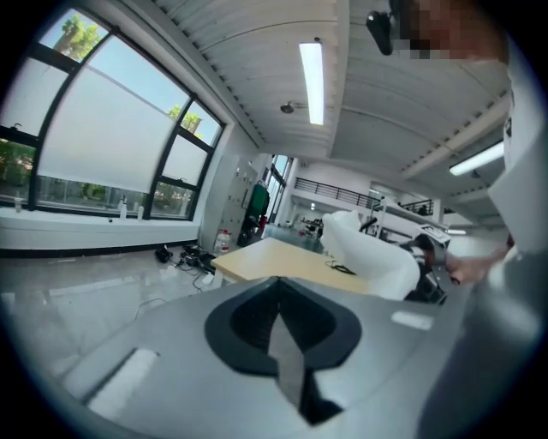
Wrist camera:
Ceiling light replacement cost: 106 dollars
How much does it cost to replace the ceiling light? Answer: 106 dollars
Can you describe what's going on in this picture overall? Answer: This is a fisheye view of a bright indoor space with large windows along the left side and a pale, ribbed ceiling with long lights. A dark gripper sits in the foreground over a grey surface, with a light-topped table and a white chair-like object beyond it. A person is partly visible at the right, with their face blurred out.
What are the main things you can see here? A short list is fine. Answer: Gripper, table, windows, ceiling lights, person
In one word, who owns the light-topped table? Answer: Unknown
hey which is further back, the point at <274, 256> or the point at <325, 99> Answer: the point at <325, 99>
